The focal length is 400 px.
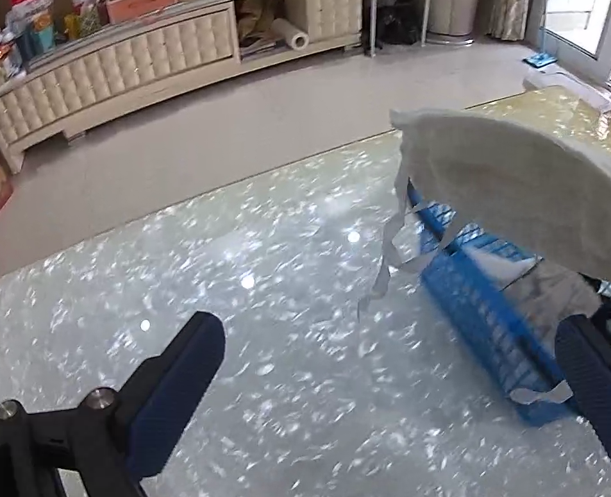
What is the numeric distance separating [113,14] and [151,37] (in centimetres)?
18.7

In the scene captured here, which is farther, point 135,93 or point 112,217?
point 135,93

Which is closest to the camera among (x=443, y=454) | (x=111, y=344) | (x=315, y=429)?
(x=443, y=454)

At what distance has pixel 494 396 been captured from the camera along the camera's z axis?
0.319 meters

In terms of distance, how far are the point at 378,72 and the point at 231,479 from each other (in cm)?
158.1

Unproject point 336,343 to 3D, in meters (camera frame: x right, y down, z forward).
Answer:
(0.028, 0.093, 0.379)

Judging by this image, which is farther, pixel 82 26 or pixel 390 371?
pixel 82 26

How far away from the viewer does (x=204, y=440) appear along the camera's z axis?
1.080 feet

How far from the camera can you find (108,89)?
4.338 feet

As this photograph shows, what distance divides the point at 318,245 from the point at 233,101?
118.6cm

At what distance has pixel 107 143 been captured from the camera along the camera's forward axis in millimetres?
1366

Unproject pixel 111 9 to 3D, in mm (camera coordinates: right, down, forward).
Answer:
(-744, -793, 1087)

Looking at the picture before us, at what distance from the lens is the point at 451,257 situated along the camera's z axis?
0.278 m

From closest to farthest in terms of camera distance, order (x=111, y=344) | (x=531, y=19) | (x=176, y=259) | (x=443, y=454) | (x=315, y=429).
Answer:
1. (x=443, y=454)
2. (x=315, y=429)
3. (x=111, y=344)
4. (x=176, y=259)
5. (x=531, y=19)

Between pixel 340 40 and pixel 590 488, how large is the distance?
1.778 m

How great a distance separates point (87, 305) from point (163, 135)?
1.073 m

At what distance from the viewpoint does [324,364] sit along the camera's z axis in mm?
366

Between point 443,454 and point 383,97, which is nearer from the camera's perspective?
point 443,454

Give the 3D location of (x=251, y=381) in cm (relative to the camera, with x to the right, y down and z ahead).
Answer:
(-5.5, 12.8, 36.4)

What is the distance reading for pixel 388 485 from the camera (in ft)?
0.946

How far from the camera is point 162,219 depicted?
0.507 m

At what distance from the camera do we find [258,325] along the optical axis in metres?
0.400

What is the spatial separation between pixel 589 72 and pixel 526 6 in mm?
494
